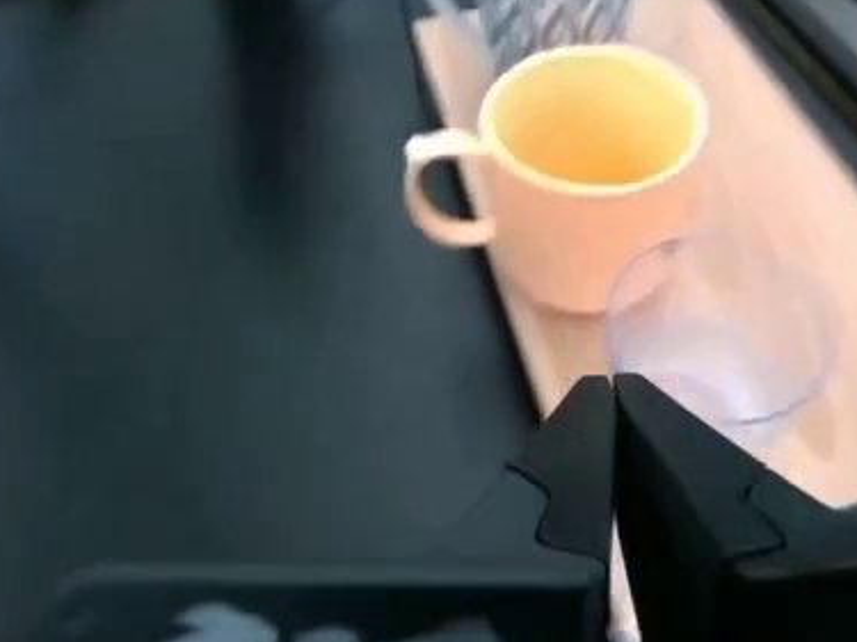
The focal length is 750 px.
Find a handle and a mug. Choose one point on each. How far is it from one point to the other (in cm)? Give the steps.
Handle: pixel (458, 231), depth ≈ 33.4 cm
Mug: pixel (586, 145), depth ≈ 32.5 cm
Offset in the image plane ≈ 6.8 cm
Depth offset = 33.4 − 32.5 = 0.9 cm
Distance = √(offset in the image plane² + depth offset²) = √(6.8² + 0.9²) = 6.9 cm
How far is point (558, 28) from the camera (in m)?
0.351
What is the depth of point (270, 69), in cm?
51.4
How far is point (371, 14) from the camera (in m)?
0.553
